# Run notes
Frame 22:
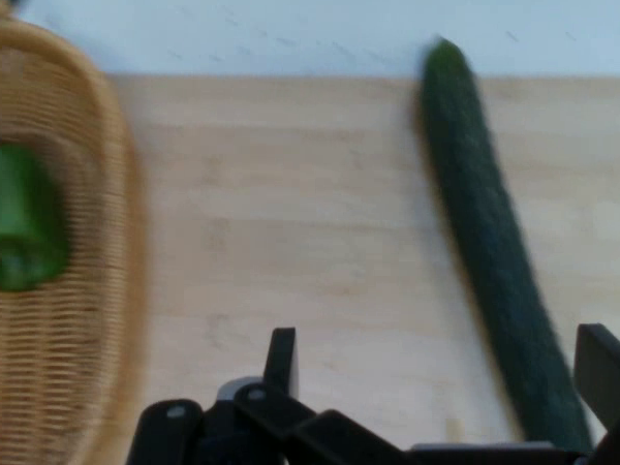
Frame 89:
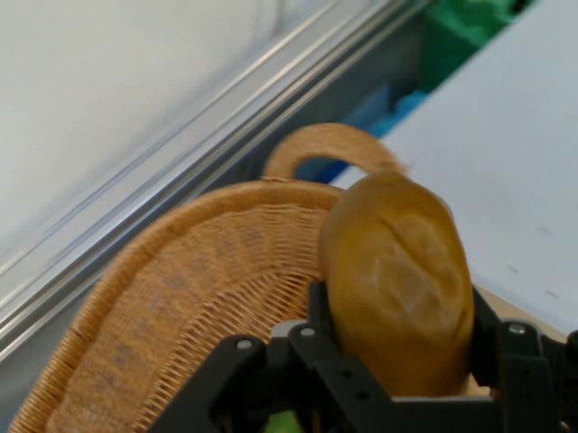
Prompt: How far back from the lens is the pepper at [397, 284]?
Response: 5.8 inches

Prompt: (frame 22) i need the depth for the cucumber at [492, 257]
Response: 14.3 inches

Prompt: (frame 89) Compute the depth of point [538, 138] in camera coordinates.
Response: 18.9 inches

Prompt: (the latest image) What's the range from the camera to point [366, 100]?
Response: 27.9 inches

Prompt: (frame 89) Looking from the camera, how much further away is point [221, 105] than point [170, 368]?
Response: 6.1 inches

